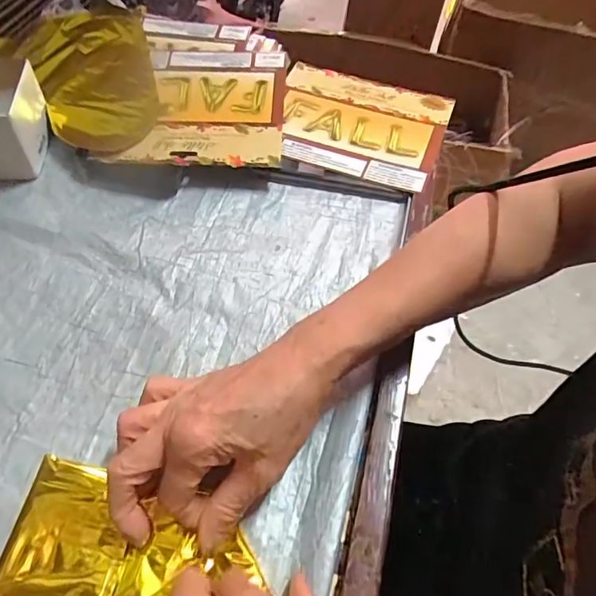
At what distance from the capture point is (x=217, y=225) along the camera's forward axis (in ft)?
1.468

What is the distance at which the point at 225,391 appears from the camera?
11.45 inches

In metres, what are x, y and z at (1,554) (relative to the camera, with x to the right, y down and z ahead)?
(-0.185, 0.159, 0.300)

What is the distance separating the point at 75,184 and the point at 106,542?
1.081ft

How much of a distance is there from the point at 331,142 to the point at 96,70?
0.893ft

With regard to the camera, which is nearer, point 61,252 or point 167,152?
point 61,252

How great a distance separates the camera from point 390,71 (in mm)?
1153

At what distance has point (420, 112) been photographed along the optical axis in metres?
0.538

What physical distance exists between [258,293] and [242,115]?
0.198 m

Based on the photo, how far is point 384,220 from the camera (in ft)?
1.521

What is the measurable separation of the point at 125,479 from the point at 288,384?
11.2 centimetres

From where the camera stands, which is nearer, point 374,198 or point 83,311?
point 83,311

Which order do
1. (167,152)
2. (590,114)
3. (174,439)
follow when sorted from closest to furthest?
(174,439) < (167,152) < (590,114)

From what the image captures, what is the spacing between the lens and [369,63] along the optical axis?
116.7 cm

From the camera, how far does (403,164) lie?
1.610 ft

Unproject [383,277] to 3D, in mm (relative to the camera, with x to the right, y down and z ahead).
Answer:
(58, -15, 334)

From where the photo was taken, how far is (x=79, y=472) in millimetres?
324

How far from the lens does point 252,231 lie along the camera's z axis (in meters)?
0.449

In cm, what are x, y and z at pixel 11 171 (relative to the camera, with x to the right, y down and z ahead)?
(-28.1, -12.4, 44.8)

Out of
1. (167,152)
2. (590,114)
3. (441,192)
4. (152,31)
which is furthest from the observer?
(590,114)

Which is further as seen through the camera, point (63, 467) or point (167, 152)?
point (167, 152)

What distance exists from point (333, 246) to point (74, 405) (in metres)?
0.251

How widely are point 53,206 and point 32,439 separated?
22.4 cm
